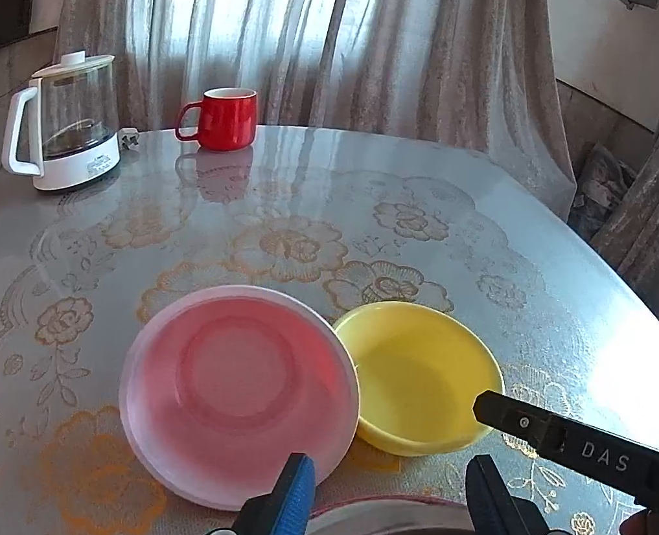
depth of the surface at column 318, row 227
0.426 m
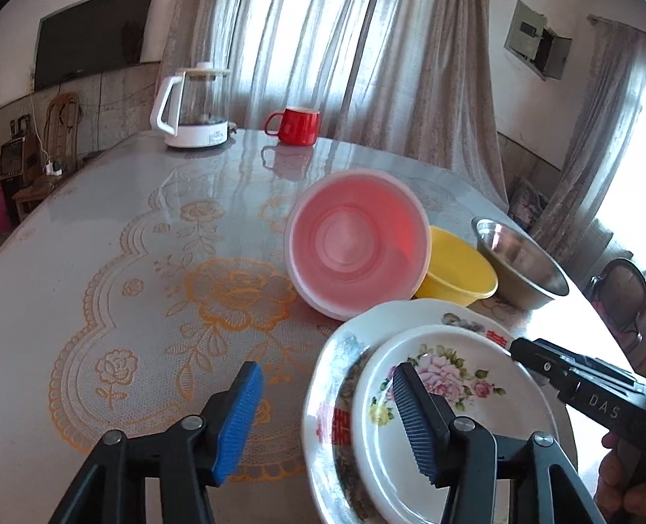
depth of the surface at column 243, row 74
1.382 m
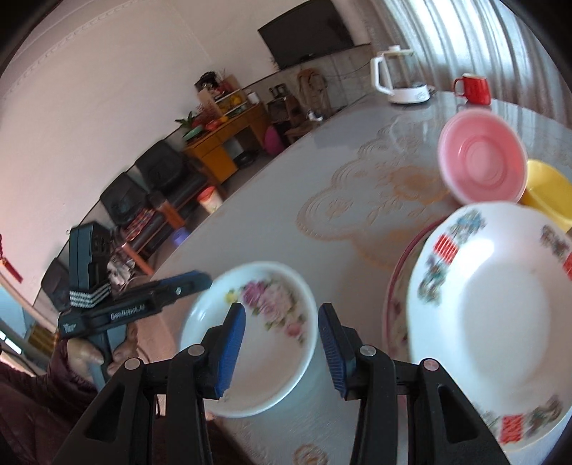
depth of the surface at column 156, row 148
2.171 m
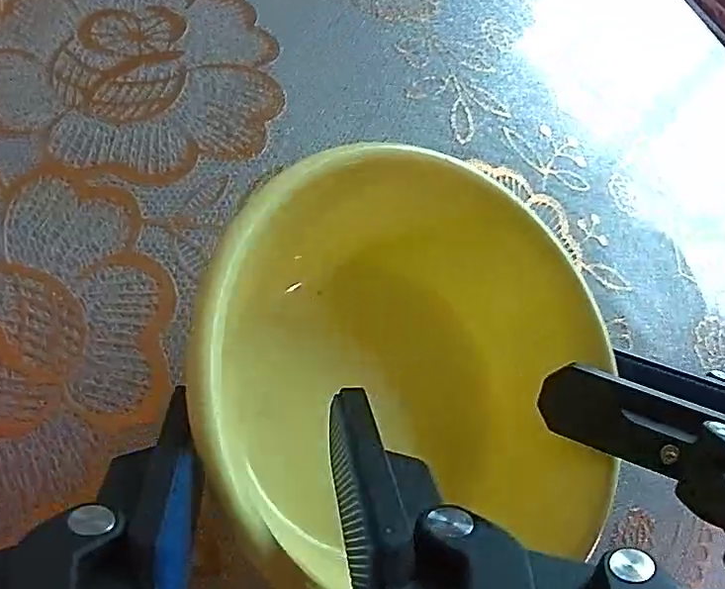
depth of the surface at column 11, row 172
0.159 m
